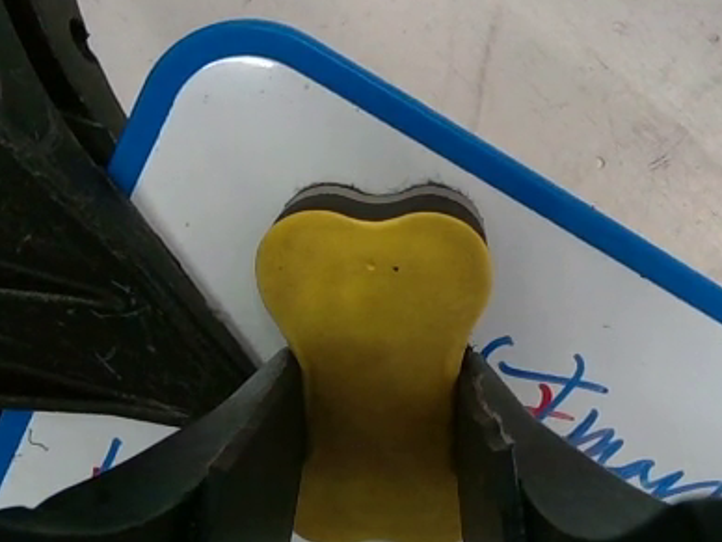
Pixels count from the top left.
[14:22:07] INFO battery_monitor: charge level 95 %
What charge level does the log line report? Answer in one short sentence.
The log line reports a charge level of 95 %.
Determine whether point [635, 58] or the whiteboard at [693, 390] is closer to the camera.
the whiteboard at [693, 390]
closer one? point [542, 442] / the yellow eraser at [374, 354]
point [542, 442]
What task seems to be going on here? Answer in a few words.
Wiping a whiteboard
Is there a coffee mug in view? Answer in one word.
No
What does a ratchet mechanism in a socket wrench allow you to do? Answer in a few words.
Turn fasteners without repositioning the wrench
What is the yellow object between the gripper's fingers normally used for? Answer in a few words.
Erasing marker writing
